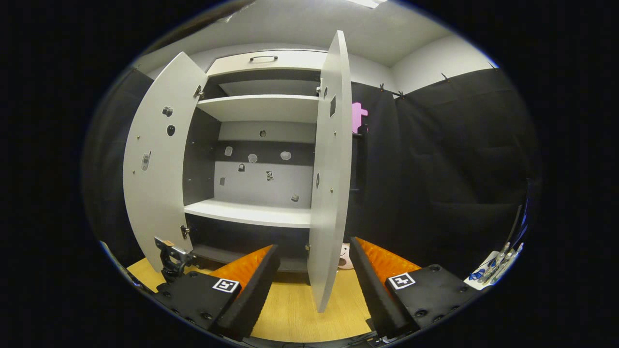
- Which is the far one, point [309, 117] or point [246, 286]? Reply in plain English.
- Point [309, 117] is farther.
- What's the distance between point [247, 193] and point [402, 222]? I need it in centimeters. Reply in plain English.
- Around 113.2 cm, point to point.
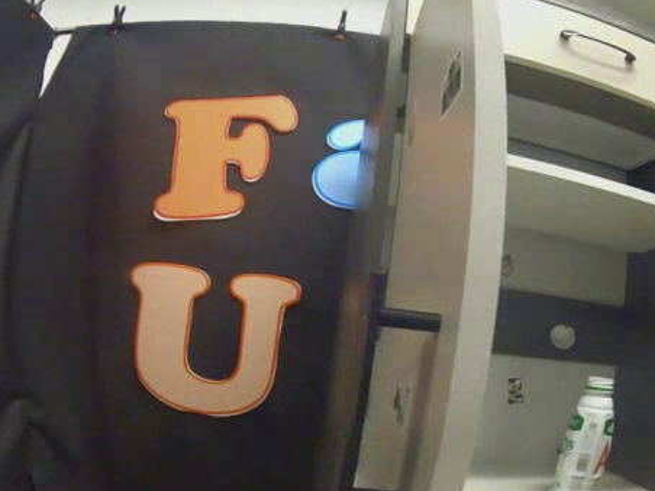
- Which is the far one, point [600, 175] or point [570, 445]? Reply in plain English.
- Point [600, 175] is farther.
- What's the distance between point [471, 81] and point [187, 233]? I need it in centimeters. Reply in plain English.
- Around 72.5 cm, point to point.
